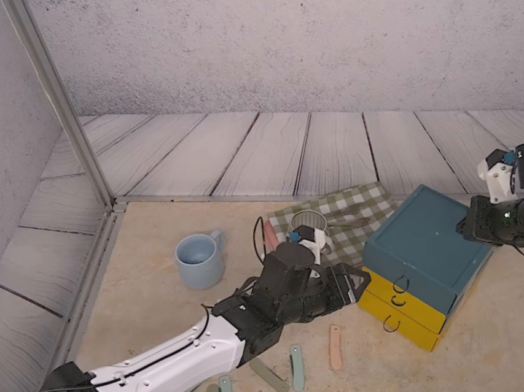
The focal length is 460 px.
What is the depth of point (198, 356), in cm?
53.0
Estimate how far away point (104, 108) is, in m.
1.069
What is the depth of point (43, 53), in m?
0.941
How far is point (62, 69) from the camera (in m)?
0.990
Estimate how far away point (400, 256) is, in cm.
82.6
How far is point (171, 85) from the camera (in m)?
1.028
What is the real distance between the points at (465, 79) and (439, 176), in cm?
27.7
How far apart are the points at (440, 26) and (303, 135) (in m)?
0.384
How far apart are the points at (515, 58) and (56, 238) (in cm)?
105.8
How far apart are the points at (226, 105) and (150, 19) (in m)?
0.234
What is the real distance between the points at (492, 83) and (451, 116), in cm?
11.2
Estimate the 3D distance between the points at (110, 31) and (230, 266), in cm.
55.5
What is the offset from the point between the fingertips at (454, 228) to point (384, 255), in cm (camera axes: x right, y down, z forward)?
-11.3, 4.8, 4.1
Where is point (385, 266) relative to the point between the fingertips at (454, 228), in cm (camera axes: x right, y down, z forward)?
-11.2, 6.7, 3.4
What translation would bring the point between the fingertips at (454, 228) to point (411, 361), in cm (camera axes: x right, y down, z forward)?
-3.8, 26.9, 15.0
